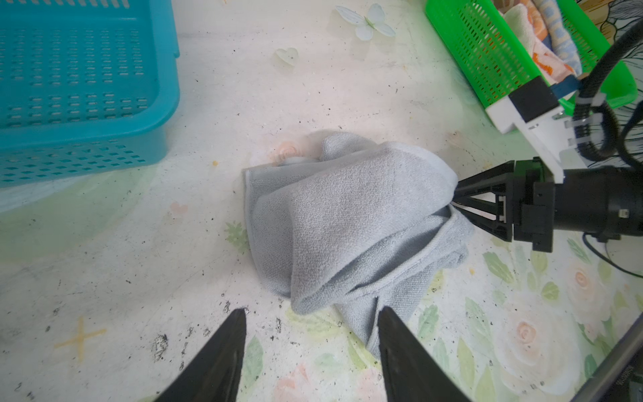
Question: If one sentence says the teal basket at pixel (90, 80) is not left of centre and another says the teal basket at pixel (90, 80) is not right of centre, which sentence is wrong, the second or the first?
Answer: The first.

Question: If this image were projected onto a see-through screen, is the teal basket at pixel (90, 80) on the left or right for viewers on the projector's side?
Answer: Left.

